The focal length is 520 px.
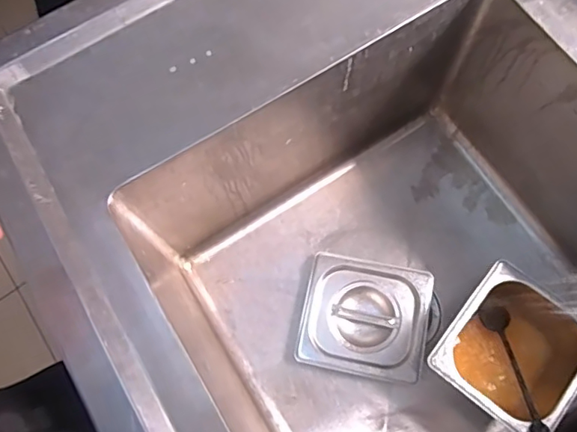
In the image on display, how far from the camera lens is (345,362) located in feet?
2.460

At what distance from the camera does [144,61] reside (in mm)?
592

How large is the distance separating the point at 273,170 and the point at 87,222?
0.295 m

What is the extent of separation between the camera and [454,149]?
34.11 inches

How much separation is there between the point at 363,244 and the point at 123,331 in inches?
17.41

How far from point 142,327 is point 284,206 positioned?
39.4 cm

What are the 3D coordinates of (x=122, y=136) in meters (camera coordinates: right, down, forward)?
(-0.180, -0.087, 0.561)

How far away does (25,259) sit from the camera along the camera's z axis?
512 mm

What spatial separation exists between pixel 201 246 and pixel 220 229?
0.040 m

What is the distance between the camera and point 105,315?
0.485 m

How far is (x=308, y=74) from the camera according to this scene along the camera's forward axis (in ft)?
1.838

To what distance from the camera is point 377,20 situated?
22.79 inches

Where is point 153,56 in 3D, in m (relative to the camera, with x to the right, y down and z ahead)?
(-0.155, -0.183, 0.592)

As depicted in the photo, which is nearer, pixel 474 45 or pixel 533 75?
pixel 533 75

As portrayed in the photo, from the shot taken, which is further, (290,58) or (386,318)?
(386,318)

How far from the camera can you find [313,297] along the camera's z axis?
786 millimetres

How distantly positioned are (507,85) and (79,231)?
56.6 cm

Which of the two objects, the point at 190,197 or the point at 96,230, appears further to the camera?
the point at 190,197

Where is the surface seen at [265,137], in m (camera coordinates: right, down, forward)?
(-0.028, -0.096, 0.627)

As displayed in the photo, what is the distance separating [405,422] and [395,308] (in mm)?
162

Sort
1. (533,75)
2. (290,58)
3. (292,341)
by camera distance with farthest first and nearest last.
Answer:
1. (292,341)
2. (533,75)
3. (290,58)

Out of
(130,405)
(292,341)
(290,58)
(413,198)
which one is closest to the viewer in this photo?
(130,405)

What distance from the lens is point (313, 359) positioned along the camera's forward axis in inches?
29.67
